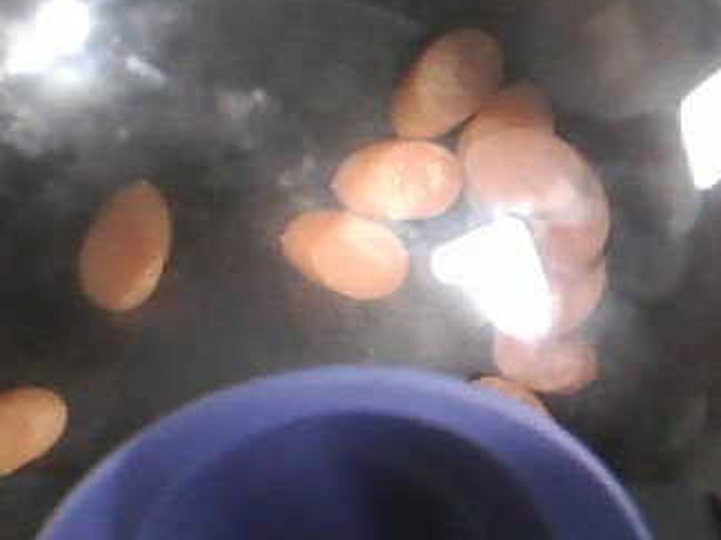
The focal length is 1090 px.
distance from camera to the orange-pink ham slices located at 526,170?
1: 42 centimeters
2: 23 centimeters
2
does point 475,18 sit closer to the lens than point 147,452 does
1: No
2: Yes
1
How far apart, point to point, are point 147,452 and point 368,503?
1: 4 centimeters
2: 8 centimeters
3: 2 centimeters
3
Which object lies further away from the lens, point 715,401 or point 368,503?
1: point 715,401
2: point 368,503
1
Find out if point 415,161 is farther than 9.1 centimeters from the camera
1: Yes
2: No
1
